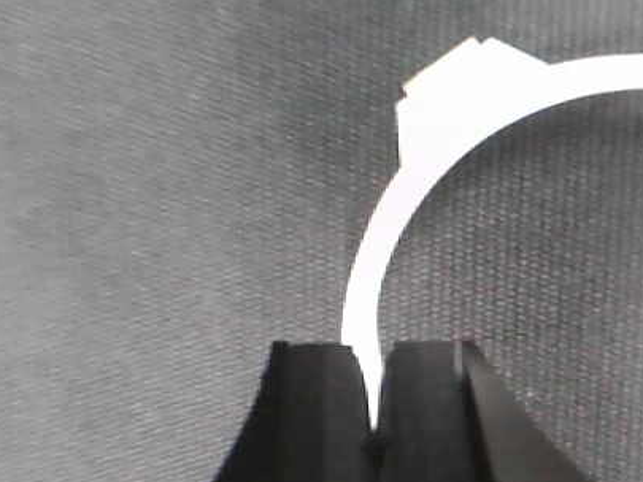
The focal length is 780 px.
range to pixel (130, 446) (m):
0.18
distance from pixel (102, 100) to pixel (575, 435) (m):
0.12
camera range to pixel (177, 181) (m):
0.17
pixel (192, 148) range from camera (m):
0.17
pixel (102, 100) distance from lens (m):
0.17
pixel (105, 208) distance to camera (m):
0.17
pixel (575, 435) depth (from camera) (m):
0.17
